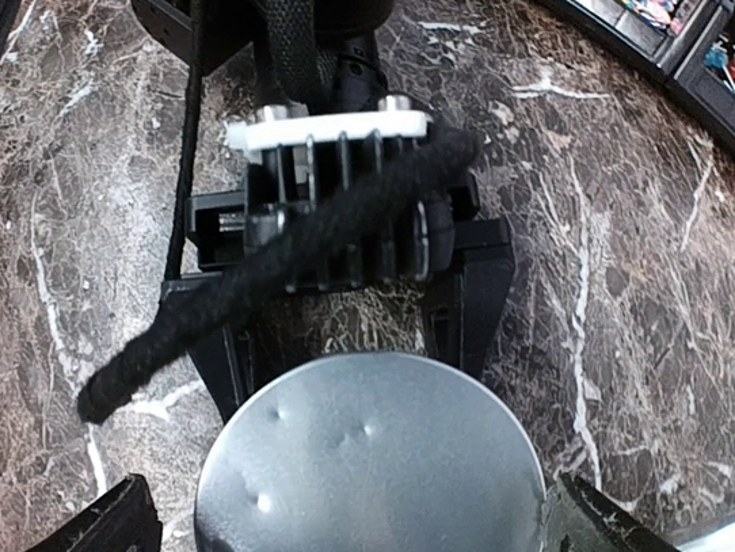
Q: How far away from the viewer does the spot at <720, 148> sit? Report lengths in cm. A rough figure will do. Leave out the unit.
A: 25
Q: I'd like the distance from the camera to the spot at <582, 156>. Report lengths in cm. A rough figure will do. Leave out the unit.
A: 24
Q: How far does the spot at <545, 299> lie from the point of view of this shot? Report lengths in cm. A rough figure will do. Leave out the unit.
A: 22
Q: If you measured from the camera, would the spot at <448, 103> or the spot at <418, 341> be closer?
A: spot at <418, 341>
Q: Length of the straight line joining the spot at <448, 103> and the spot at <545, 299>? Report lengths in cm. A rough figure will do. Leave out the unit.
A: 12
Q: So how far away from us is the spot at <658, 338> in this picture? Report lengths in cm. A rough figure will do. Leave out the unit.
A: 21
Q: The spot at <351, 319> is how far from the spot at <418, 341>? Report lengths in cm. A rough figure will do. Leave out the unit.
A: 3
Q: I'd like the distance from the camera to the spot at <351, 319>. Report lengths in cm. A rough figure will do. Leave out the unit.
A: 21
